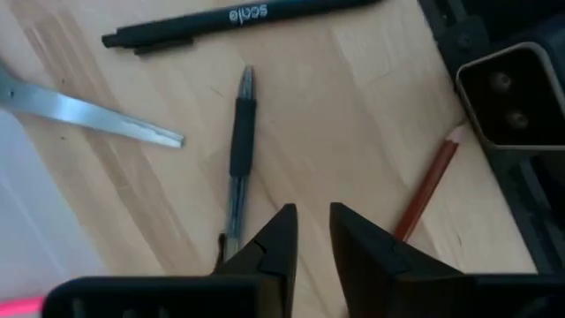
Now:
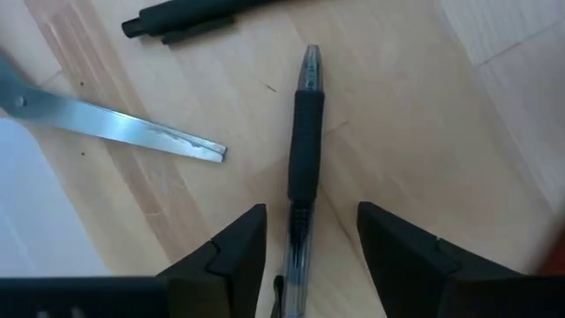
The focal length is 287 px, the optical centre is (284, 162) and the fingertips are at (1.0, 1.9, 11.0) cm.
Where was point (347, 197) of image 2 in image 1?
[272, 175]
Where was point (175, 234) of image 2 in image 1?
[140, 203]
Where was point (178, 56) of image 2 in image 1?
[147, 64]
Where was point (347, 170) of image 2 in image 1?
[272, 154]
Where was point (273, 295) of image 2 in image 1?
[217, 248]
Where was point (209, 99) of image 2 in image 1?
[170, 100]
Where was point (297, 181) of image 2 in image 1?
[236, 162]
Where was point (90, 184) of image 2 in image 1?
[69, 162]
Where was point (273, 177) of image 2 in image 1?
[218, 159]
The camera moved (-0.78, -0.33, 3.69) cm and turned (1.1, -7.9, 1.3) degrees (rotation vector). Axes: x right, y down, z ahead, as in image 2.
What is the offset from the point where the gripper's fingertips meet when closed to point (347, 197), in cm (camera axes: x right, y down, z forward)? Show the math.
Same point in image 1: (272, 175)
Lens distortion: small
Corrected for the turn = (272, 175) rotated by (-1.1, 7.9, -1.3) degrees = (312, 180)
Shift in x = 312 − 347 = -35 px
Pixels from centre = 312 − 284 = 28 px
Depth = (focal length × move right − pixels from centre × move ahead) / shift = (287 × (-0.78) − 28 × 3.69) / (-35) = (-223.86 − 103.32) / (-35) = -327.18 / (-35) = 9.3 cm
Right of the camera = (x − centre x) × depth / focal length = (347 − 284) × 9.3 / 287 = 2.0 cm
Down from the camera = (y − centre y) × depth / focal length = (197 − 162) × 9.3 / 287 = 1.1 cm
From the fingertips = (right, down, depth) − fingertips = (2.0, 1.1, 9.3) − (1.0, 1.9, 11.0) = (1.0, -0.8, -1.7) cm
Would the fingertips close on that exact spot? maybe
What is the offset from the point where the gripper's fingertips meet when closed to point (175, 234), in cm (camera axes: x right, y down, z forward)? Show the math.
Same point in image 1: (140, 203)
Lens distortion: small
Corrected for the turn = (140, 203) rotated by (-1.1, 7.9, -1.3) degrees = (187, 209)
Shift in y = 209 − 234 = -25 px
Pixels from centre = 209 − 162 = 47 px
Depth = (focal length × move down − pixels from centre × move ahead) / shift = (287 × (-0.33) − 47 × 3.69) / (-25) = (-94.71 − 173.43) / (-25) = -268.14 / (-25) = 10.7 cm
Right of the camera = (x − centre x) × depth / focal length = (175 − 284) × 10.7 / 287 = -4.1 cm
Down from the camera = (y − centre y) × depth / focal length = (234 − 162) × 10.7 / 287 = 2.7 cm
From the fingertips = (right, down, depth) − fingertips = (-4.1, 2.7, 10.7) − (1.0, 1.9, 11.0) = (-5.1, 0.8, -0.3) cm
Would the fingertips close on that exact spot? no
